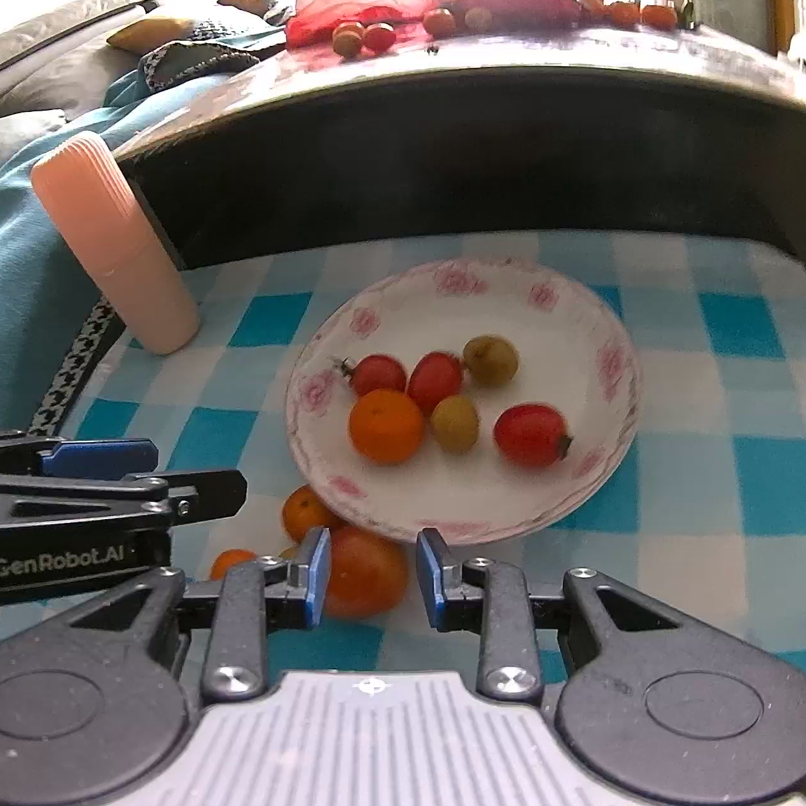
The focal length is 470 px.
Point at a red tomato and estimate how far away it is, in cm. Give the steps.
Pixel: (528, 433)
Endpoints: (521, 404), (542, 467)
Size in pixels = √((542 − 521)² + (467 − 404)²) = 66 px
Actual size ≈ 3.0 cm
Depth = focal length × actual size ÷ size in pixels = 470 × 3.0 ÷ 66 = 21.4 cm
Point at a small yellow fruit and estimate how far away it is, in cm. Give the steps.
Pixel: (455, 416)
Endpoints: (443, 399), (468, 449)
Size in pixels = √((468 − 443)² + (449 − 399)²) = 56 px
Actual size ≈ 2.7 cm
Depth = focal length × actual size ÷ size in pixels = 470 × 2.7 ÷ 56 = 22.7 cm
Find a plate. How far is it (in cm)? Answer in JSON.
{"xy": [578, 359], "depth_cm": 23.8}
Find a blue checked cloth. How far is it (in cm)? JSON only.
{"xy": [737, 511], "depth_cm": 17.7}
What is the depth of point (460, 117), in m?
0.249
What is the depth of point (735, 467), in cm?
18.9
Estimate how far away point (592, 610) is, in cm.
7.3
